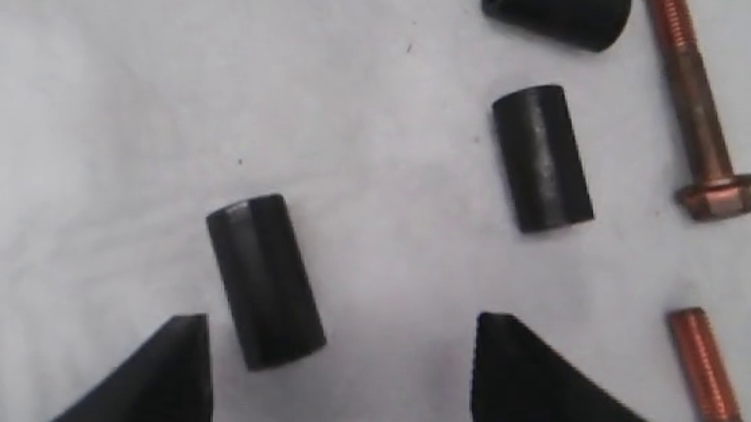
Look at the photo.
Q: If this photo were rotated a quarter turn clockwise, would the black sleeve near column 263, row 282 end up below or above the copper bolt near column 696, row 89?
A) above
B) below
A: A) above
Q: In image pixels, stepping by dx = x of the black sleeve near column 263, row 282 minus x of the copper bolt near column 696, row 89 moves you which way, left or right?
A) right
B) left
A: B) left
